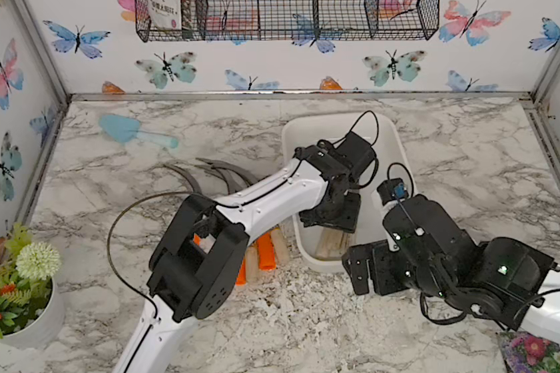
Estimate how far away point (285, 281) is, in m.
0.93
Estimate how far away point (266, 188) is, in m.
0.65
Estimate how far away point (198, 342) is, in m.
0.86
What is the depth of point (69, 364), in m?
0.84
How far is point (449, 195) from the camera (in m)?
1.06
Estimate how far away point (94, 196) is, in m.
1.05
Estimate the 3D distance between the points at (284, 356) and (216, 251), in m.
0.38
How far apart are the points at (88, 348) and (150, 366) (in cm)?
30.5
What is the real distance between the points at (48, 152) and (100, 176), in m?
0.20
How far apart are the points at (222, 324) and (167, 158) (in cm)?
39.9
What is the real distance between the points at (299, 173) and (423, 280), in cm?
21.1
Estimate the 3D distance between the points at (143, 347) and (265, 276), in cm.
35.4
